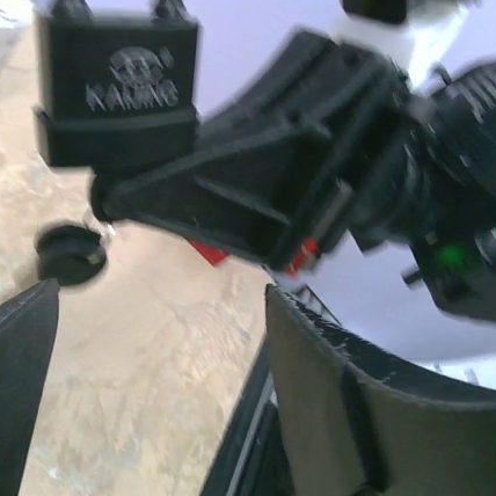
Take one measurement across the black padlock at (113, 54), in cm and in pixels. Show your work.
True size ~ 5.1 cm
Edge pixels: (39, 54), (195, 56)
Apparent size = sqrt((195 - 39)**2 + (56 - 54)**2) = 156 px
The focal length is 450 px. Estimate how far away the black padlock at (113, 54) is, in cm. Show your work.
Depth = focal length * true size / apparent size = 450 * 5.1 / 156 = 14.7 cm
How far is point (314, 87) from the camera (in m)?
0.18
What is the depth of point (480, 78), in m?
0.22
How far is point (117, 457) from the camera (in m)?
0.38
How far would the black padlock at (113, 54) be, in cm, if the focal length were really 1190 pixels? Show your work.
Depth = focal length * true size / apparent size = 1190 * 5.1 / 156 = 38.9 cm
